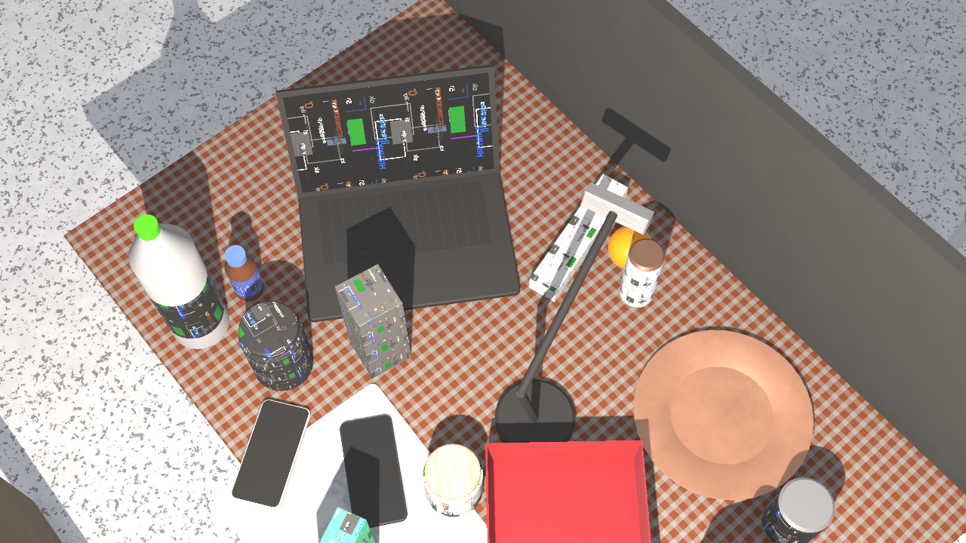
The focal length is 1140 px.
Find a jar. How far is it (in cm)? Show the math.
Position in the image: (453, 480)
Edge pixels: (452, 443), (452, 516)
Apparent span = 516 - 443 = 73 px
Physical span ≈ 10.5 cm
Depth = focal length * physical span / apparent span = 1140 * 10.5 / 73 = 164.0 cm
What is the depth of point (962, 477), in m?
1.592
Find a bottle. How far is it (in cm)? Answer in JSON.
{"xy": [243, 274], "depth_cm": 167.5}
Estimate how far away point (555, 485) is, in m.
1.616
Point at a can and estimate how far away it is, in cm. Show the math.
Position in the image: (641, 272)
Edge pixels: (624, 268), (659, 277)
Apparent span = sqrt((659 - 624)^2 + (277 - 268)^2) = 36 px
Physical span ≈ 5.2 cm
Depth = focal length * physical span / apparent span = 1140 * 5.2 / 36 = 164.7 cm
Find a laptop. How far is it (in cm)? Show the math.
Position in the image: (401, 187)
Edge pixels: (384, 78), (412, 308)
Apparent span = sqrt((412 - 384)^2 + (308 - 78)^2) = 232 px
Physical span ≈ 35.0 cm
Depth = focal length * physical span / apparent span = 1140 * 35.0 / 232 = 172.0 cm
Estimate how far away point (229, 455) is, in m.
2.436
